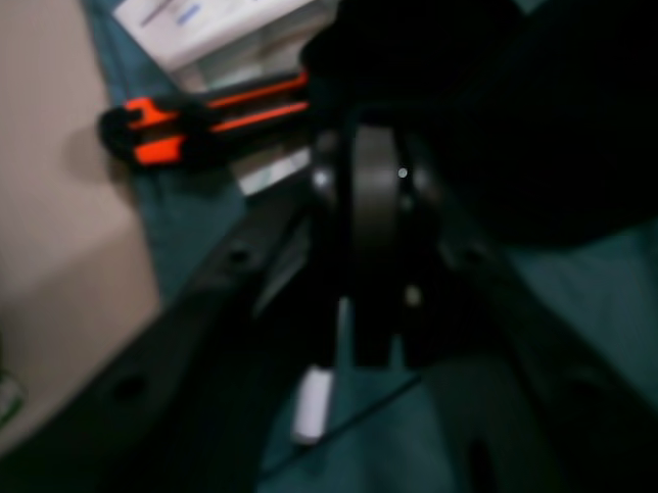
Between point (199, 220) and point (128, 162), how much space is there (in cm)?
5.2

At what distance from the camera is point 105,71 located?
33.9 cm

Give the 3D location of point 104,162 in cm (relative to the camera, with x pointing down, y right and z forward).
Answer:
(-5.1, -13.3, 34.0)

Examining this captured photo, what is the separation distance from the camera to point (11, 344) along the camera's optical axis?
0.348 meters

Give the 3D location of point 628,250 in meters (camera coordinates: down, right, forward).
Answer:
(0.002, 0.176, 0.314)

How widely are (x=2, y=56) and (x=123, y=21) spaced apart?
78 mm

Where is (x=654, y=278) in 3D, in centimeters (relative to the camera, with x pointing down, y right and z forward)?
(1.9, 19.1, 31.3)

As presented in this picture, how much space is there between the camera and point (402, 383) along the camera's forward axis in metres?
0.329

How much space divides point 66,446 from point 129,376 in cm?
1.1

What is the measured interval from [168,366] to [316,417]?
0.266 metres

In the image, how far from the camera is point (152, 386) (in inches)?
2.60

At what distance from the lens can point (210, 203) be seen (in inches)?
13.18

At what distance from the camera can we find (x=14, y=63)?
345mm

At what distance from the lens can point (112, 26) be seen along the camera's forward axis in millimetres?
338

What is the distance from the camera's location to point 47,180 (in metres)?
0.344

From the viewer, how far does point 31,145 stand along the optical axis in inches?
13.56

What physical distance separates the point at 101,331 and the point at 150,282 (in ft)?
0.136

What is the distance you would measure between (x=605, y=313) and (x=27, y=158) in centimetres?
35.6
